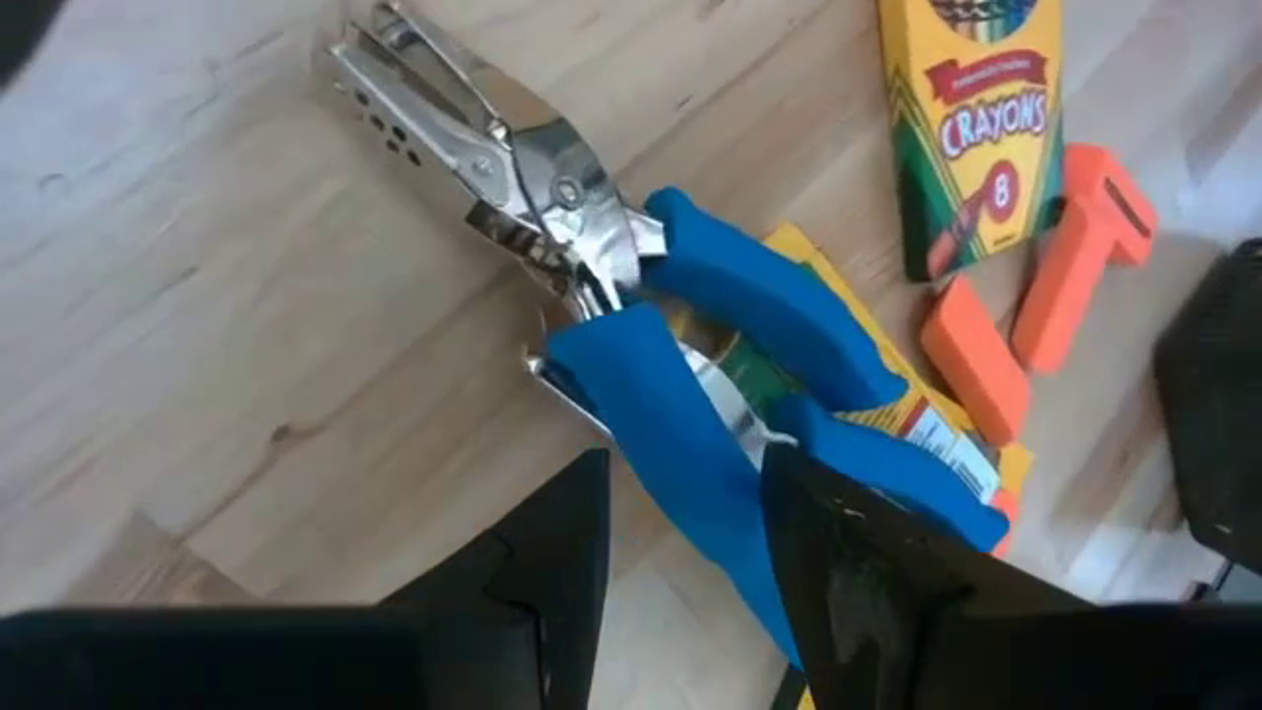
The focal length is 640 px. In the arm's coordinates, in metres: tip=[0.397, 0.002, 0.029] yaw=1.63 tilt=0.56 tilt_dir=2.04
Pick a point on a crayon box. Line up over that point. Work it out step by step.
Crayon box: at (979, 119)
Spot straight below the gripper: (677, 464)
Error right in the picture ≈ 0.116 m
Error up in the picture ≈ 0.077 m
Picture right, in the arm's axes = (cos(yaw), sin(yaw)) = (cos(1.63), sin(1.63)) = (-0.059, 0.998)
Picture up, in the arm's axes = (-sin(yaw), cos(yaw)) = (-0.998, -0.059)
Move = error right * picture right + error up * picture up = 0.116 * (-0.059, 0.998) + 0.077 * (-0.998, -0.059) = (-0.084, 0.111) m
New position = tip + move = (0.397, 0.002) + (-0.084, 0.111) = (0.313, 0.113) m
Length of the move = sqrt((-0.084)^2 + 0.111^2) = 0.139 m
Already lined up (within 0.02 m)? 0.139 >= 0.02, so no
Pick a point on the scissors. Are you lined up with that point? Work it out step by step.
Scissors: at (651, 338)
Spot straight below the gripper: (677, 464)
Error right in the picture ≈ -0.004 m
Error up in the picture ≈ 0.023 m
Picture right, in the arm's axes = (cos(yaw), sin(yaw)) = (cos(1.63), sin(1.63)) = (-0.059, 0.998)
Picture up, in the arm's axes = (-sin(yaw), cos(yaw)) = (-0.998, -0.059)
Move = error right * picture right + error up * picture up = -0.004 * (-0.059, 0.998) + 0.023 * (-0.998, -0.059) = (-0.023, -0.005) m
New position = tip + move = (0.397, 0.002) + (-0.023, -0.005) = (0.374, -0.003) m
Length of the move = sqrt((-0.023)^2 + (-0.005)^2) = 0.024 m
Lined up (within 0.02 m)? 0.024 >= 0.02, so no
